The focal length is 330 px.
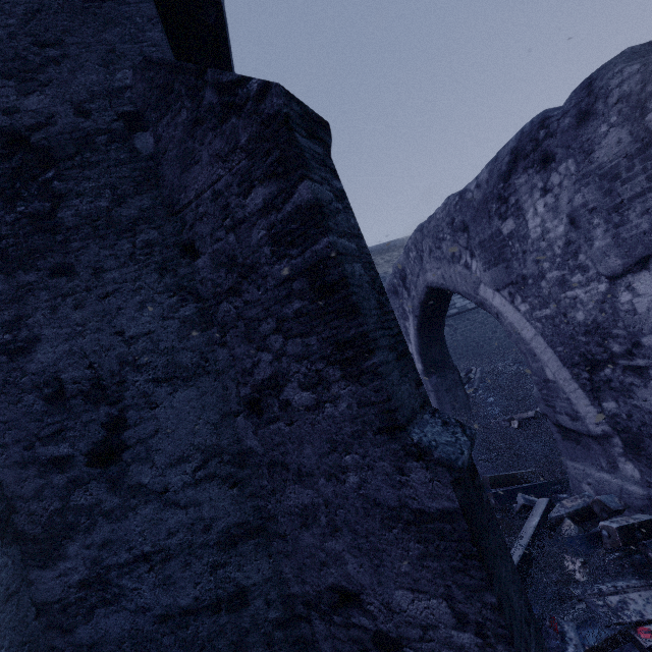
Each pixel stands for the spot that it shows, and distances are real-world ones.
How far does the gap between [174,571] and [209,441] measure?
3.52 feet

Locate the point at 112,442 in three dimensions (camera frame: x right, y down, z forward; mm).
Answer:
(-1826, 998, 2789)

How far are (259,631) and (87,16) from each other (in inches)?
231

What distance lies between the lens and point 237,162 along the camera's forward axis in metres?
2.58

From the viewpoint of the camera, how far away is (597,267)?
3.04 m

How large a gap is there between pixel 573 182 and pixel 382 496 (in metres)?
3.27

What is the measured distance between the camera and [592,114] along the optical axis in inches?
106

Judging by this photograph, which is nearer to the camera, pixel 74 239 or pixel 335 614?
pixel 335 614

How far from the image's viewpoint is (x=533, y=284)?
3855mm

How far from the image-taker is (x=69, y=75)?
10.2 ft

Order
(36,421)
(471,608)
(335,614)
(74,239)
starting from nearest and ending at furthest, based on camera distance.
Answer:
1. (471,608)
2. (335,614)
3. (36,421)
4. (74,239)

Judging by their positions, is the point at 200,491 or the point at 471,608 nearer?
the point at 471,608

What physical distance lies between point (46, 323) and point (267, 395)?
204cm

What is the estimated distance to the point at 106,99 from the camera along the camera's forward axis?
3107 millimetres

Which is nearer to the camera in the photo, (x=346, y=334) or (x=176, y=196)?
(x=346, y=334)

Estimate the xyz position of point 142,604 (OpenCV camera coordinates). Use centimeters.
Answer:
(-151, 229, 268)

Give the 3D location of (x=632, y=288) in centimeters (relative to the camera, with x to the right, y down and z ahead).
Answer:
(264, -32, 281)

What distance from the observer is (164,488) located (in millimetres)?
2793

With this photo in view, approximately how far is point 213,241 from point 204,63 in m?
3.06

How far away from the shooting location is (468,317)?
16.8 meters

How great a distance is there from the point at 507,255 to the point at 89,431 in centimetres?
488

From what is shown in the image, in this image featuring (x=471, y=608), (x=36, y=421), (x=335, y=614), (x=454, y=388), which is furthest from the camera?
(x=454, y=388)

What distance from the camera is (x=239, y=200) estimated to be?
2.63 metres
